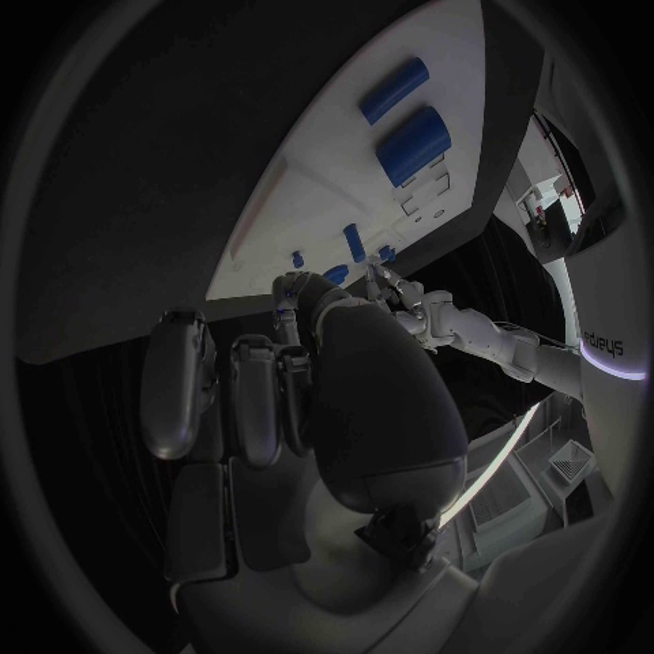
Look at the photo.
[request] Estimate how far from the lens the spot at pixel (205, 147) is. (in mm)
[reply] 78 millimeters
[request] Depth to the spot at pixel (225, 289), please. (in mm)
[reply] 239 millimeters
[request] Let me know the depth of the spot at pixel (465, 166). (in mm)
[reply] 167 millimeters
[request] is the spot at pixel (461, 224) further away than 200 millimeters from cam
[reply] Yes
[request] How far back from the lens is the spot at pixel (195, 215)? (in mm)
[reply] 121 millimeters
[request] distance camera the spot at pixel (318, 165)
(in mm)
[reply] 125 millimeters
[request] Check whether the distance from the camera to the spot at pixel (428, 255) is below 400 millimeters.
[reply] No
